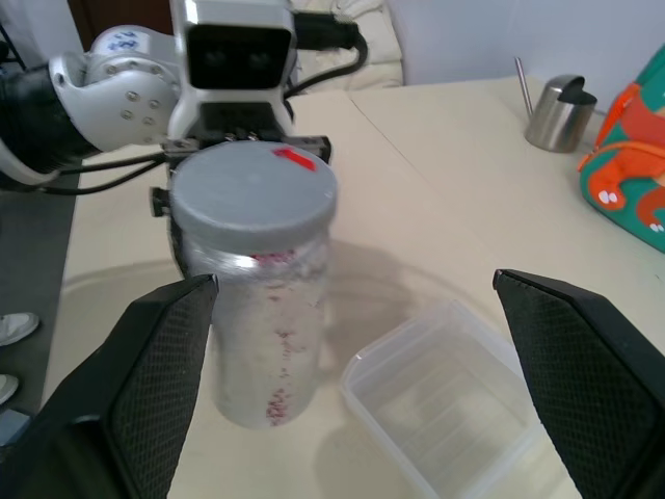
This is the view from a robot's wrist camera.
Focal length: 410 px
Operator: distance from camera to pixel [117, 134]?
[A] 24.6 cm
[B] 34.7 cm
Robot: [A] 24.6 cm
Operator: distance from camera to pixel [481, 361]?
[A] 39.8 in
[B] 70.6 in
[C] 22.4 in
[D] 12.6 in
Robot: [D] 12.6 in
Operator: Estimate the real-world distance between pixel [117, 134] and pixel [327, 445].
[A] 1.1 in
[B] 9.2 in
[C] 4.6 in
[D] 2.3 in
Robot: [B] 9.2 in
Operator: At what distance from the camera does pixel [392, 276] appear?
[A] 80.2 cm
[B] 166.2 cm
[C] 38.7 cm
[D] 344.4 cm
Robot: [C] 38.7 cm
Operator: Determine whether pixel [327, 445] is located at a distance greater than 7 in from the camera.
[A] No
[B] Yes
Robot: [B] Yes
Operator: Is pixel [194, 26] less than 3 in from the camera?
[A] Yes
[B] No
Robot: [B] No
